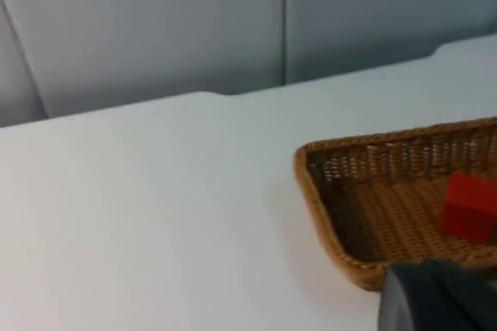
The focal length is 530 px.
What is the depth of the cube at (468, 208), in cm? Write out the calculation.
True size: about 7.0 cm
Opposite edges: (468, 175), (468, 240)
Size in pixels = 240 - 175 = 65 px
Depth = focal length * true size / size in pixels = 530 * 7.0 / 65 = 57.1 cm
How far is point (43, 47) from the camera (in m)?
0.796
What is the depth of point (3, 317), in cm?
53.8
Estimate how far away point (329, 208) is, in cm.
61.7
